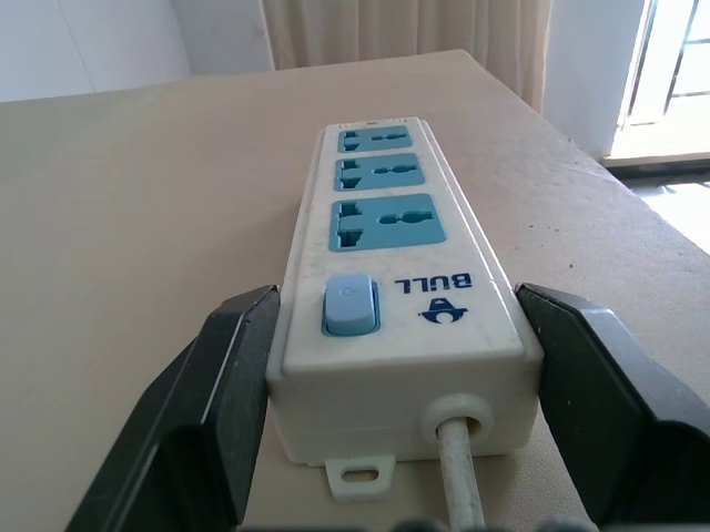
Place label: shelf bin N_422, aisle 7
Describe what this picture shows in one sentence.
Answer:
A white power strip with blue sockets and a blue switch sits on a beige surface between two black gripper fingers, with a curtain and a bright window behind.
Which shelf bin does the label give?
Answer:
Shelf bin N_422
How far does the camera sit from pixel column 559, row 385? [metres] Return JSON.
Answer:
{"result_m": 0.08}
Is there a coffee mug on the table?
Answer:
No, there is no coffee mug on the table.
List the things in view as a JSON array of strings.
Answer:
["power strip", "power cord", "black gripper fingers", "beige tabletop", "curtain", "window", "white wall"]
Range to the blue switch at column 347, row 307? [metres] Return JSON.
Answer:
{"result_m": 0.09}
What distance is pixel column 503, row 126 from the camera at? [metres] Return JSON.
Answer:
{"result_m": 0.29}
